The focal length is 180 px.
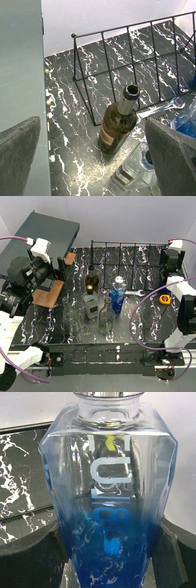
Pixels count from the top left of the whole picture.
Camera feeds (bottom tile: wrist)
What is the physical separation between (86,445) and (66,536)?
2.34 inches

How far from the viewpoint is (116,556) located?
115mm

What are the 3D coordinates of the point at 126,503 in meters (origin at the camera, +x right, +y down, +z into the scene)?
(0.017, 0.008, 0.102)

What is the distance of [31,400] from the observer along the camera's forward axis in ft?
1.205

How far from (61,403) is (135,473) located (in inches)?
14.43

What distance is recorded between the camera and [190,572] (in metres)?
0.063

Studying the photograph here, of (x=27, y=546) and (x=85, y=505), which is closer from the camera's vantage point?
(x=27, y=546)

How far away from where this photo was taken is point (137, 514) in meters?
0.105

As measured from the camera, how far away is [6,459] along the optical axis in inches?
14.69

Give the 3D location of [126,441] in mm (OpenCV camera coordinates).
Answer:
(15, -26, 93)

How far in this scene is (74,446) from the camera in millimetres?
95

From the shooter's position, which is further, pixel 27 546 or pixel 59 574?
pixel 59 574

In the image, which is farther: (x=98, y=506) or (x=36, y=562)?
(x=98, y=506)

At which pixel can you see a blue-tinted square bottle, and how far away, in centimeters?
(109, 494), 10.1 centimeters

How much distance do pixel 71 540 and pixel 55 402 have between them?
1.183ft

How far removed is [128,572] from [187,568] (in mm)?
64

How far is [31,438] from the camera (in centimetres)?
40.4

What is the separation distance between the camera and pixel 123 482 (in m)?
0.099
